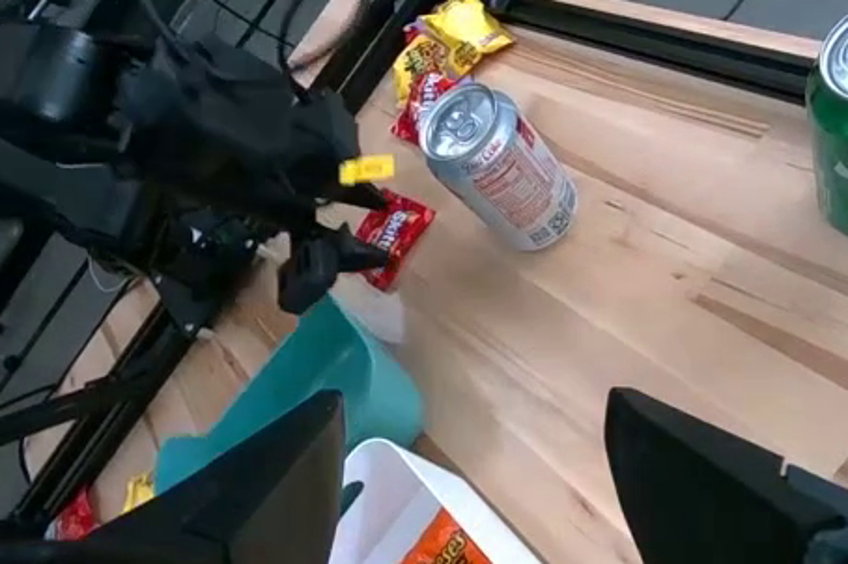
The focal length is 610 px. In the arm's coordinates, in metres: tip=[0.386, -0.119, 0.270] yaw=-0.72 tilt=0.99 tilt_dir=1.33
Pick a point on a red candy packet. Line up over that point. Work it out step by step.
Red candy packet: at (391, 228)
Spot straight below the gripper: (756, 552)
Error right in the image: about -0.228 m
Error up in the image: about 0.276 m
Image right, in the arm's axes = (cos(yaw), sin(yaw)) = (cos(-0.72), sin(-0.72)) = (0.752, -0.659)
Image up, in the arm's axes = (-sin(yaw), cos(yaw)) = (0.659, 0.752)
Move = error right * image right + error up * image up = -0.228 * (0.752, -0.659) + 0.276 * (0.659, 0.752) = (0.010, 0.358) m
Goal = tip + move = (0.386, -0.119) + (0.010, 0.358) = (0.396, 0.239) m
Length of the move = sqrt(0.010^2 + 0.358^2) = 0.358 m
Lined up before the move (within 0.02 m)? 0.358 >= 0.02, so no
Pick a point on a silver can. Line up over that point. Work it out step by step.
Silver can: at (492, 159)
Spot straight below the gripper: (756, 552)
Error right in the image: about -0.076 m
Error up in the image: about 0.210 m
Image right, in the arm's axes = (cos(yaw), sin(yaw)) = (cos(-0.72), sin(-0.72)) = (0.752, -0.659)
Image up, in the arm's axes = (-sin(yaw), cos(yaw)) = (0.659, 0.752)
Move = error right * image right + error up * image up = -0.076 * (0.752, -0.659) + 0.210 * (0.659, 0.752) = (0.081, 0.208) m
Goal = tip + move = (0.386, -0.119) + (0.081, 0.208) = (0.467, 0.089) m
Length of the move = sqrt(0.081^2 + 0.208^2) = 0.223 m
Lined up before the move (within 0.02 m)? 0.223 >= 0.02, so no
